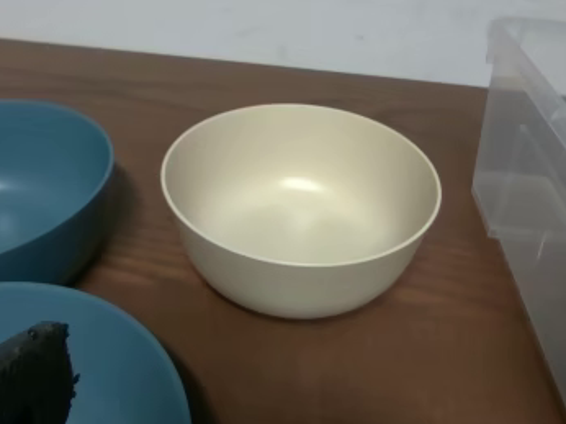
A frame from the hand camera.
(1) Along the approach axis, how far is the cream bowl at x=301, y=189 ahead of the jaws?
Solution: Around 27.8 cm.
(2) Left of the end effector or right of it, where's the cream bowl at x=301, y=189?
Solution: Left.
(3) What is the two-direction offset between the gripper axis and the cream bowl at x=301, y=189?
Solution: 1.0 cm left; 12.5 cm down.
